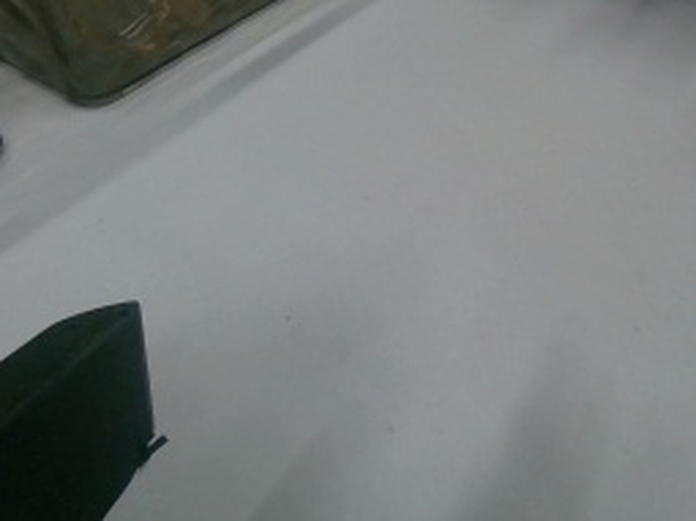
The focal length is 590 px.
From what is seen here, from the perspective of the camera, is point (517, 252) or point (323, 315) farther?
point (517, 252)

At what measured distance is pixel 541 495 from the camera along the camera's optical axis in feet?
0.429

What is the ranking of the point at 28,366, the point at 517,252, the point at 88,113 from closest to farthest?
the point at 28,366
the point at 517,252
the point at 88,113

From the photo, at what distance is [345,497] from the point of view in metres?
0.128

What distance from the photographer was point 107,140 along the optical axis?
0.199 meters

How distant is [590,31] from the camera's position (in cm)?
27.4

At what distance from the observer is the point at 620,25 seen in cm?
28.0

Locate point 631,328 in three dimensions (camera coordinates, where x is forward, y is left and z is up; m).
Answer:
(0.164, -0.081, -0.019)

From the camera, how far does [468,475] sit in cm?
13.3

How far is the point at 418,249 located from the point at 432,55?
110mm

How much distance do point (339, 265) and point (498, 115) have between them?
98mm

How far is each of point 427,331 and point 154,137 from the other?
0.370ft

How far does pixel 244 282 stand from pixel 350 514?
6.9 cm

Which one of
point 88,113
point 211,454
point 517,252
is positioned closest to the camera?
point 211,454

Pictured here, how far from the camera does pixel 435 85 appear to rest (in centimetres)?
23.4

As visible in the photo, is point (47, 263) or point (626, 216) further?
point (626, 216)

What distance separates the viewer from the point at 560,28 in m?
0.273

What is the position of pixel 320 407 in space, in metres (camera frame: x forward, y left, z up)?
(0.142, 0.006, -0.035)

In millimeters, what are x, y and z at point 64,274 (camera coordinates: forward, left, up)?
(162, 76, -4)

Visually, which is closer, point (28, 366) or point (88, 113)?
point (28, 366)

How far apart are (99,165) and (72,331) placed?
124 millimetres

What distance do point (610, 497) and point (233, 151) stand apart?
0.493 feet

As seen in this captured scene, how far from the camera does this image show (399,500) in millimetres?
128
